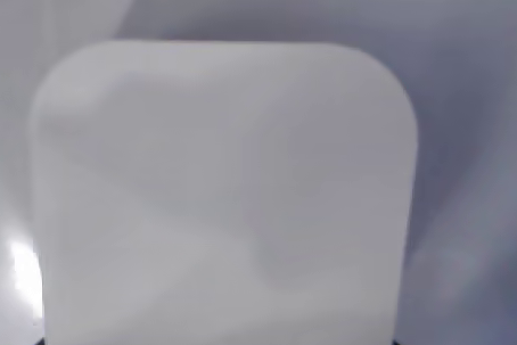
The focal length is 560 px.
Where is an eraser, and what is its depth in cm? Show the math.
Pixel: (221, 260)
Endpoints: (43, 292), (397, 292)
Size in the image = 397 - 43 = 354 px
True size ~ 6.1 cm
Depth = focal length * true size / size in the image = 560 * 6.1 / 354 = 9.6 cm
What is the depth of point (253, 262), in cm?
9.5
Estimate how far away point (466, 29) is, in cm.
11.2
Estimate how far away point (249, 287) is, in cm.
9.7
